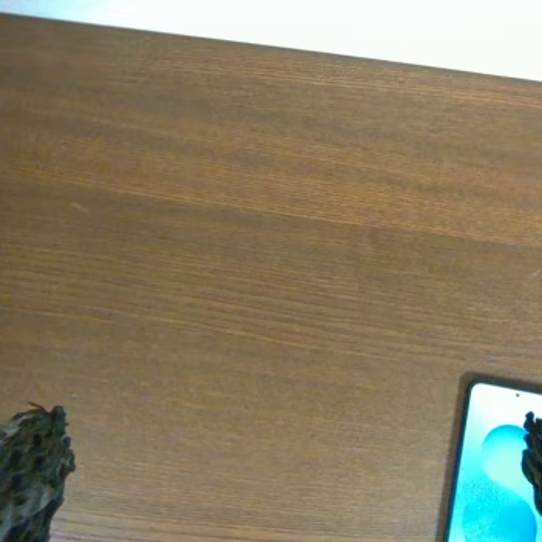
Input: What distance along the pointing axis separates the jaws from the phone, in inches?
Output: 7.3 inches
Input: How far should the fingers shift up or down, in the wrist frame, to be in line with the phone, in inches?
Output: Down: 10.5 inches
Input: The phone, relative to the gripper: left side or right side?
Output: Right
